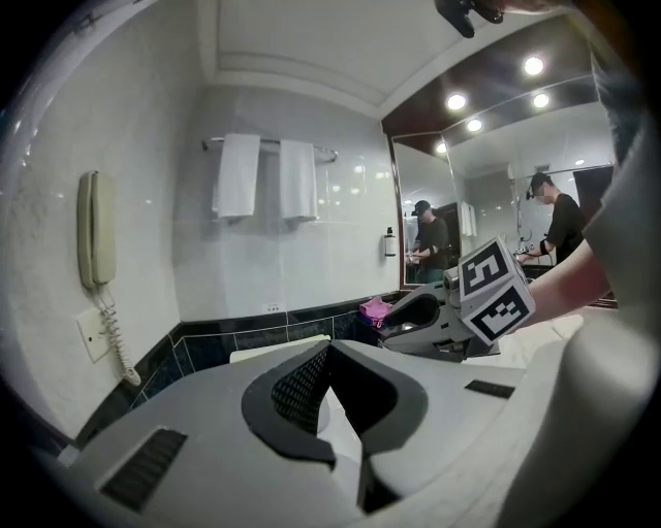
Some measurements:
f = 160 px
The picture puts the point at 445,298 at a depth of 17.3 centimeters.
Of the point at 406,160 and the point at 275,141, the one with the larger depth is the point at 406,160.
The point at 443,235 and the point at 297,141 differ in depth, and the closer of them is the point at 297,141.
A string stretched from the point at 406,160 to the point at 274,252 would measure 104.1 centimeters.
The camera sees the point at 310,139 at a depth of 66.8 centimeters.
